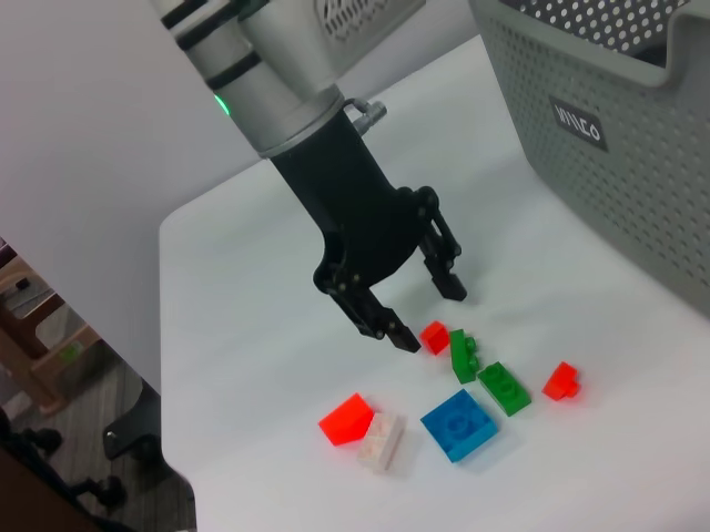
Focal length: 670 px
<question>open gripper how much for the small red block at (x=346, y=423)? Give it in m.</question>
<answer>0.031m</answer>
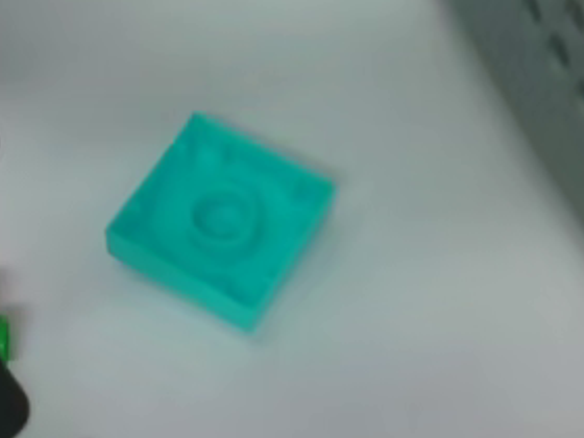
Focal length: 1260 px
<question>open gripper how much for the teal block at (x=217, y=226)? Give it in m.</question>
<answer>0.032m</answer>
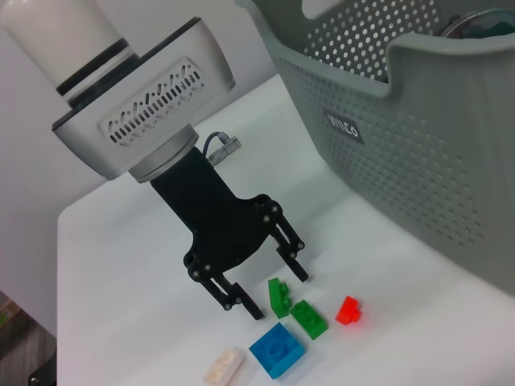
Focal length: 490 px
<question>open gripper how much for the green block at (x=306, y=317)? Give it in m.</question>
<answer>0.015m</answer>
